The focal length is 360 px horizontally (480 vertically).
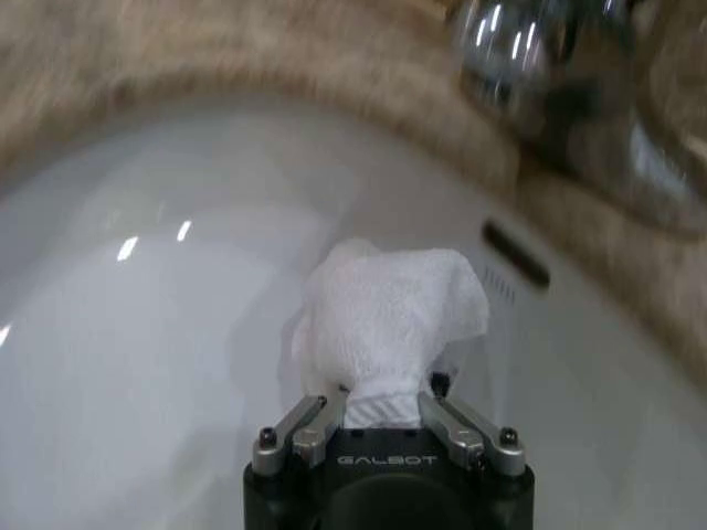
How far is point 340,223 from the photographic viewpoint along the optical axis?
1.041 feet

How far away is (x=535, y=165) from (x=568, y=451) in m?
0.138

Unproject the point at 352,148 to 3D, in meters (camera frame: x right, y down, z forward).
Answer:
(-0.004, -0.076, 0.291)

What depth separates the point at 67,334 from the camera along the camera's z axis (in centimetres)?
23.8

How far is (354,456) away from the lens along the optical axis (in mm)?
125

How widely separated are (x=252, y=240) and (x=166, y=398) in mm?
115

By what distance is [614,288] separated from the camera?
0.195 meters

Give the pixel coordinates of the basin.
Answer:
(132, 332)

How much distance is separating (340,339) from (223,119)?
198 millimetres

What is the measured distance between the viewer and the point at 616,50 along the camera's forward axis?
153 mm

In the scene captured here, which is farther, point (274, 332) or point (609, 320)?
point (274, 332)

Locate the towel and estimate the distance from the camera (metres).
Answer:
[387,320], 0.175 metres

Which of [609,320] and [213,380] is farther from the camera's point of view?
[213,380]

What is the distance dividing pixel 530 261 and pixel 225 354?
8.75 inches

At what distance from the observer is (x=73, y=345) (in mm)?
237

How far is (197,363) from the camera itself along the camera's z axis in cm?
26.2

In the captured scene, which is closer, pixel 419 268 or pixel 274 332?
pixel 419 268

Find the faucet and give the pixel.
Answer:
[552,66]

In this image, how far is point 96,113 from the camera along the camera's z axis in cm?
24.6

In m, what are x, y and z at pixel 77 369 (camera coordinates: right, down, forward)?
(-0.184, 0.047, 0.233)
